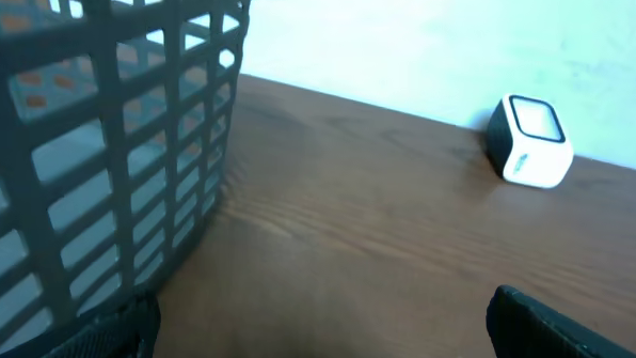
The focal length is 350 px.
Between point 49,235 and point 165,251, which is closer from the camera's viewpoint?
point 49,235

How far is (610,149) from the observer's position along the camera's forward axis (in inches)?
23.12

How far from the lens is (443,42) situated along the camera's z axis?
1.739ft

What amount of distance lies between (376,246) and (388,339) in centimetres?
9.4

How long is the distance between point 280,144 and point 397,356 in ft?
0.928

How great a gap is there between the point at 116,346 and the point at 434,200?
1.252ft

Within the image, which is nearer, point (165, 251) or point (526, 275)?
point (165, 251)

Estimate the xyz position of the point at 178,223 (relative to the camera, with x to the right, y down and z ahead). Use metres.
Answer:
(-0.093, 0.030, 0.231)

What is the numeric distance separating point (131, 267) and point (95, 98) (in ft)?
0.357

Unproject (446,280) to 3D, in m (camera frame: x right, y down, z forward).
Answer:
(0.119, 0.094, 0.318)

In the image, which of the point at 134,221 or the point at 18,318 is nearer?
the point at 18,318

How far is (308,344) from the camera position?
9.76 inches

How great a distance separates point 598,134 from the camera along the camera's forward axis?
1.889ft

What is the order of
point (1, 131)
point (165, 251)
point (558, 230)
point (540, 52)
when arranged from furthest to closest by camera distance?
1. point (540, 52)
2. point (558, 230)
3. point (165, 251)
4. point (1, 131)

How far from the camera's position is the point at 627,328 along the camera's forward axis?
0.312 metres

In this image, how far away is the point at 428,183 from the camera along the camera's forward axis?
0.441 metres

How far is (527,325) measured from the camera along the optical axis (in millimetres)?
76

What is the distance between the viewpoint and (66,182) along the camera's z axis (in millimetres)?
119

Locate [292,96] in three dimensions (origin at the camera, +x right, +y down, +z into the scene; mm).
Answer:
(-41, -134, 569)

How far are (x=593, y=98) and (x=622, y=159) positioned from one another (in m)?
0.142

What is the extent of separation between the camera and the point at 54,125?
106mm

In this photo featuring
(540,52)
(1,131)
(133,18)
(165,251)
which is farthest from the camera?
(540,52)

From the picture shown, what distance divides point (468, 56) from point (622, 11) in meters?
0.202
